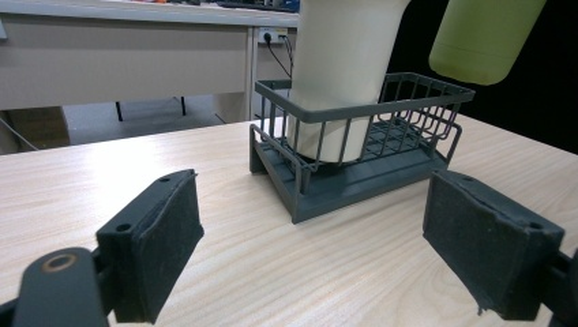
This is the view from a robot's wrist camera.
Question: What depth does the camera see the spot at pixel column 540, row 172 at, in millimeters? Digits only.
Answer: 406

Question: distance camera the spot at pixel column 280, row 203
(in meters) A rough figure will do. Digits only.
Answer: 0.29

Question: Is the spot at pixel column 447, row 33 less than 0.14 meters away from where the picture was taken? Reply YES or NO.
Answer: NO

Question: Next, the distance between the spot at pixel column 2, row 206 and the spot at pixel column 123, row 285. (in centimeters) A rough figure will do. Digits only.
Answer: 28

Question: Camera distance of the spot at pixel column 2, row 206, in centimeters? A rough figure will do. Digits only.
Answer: 25

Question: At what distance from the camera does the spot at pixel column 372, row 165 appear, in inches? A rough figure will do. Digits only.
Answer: 13

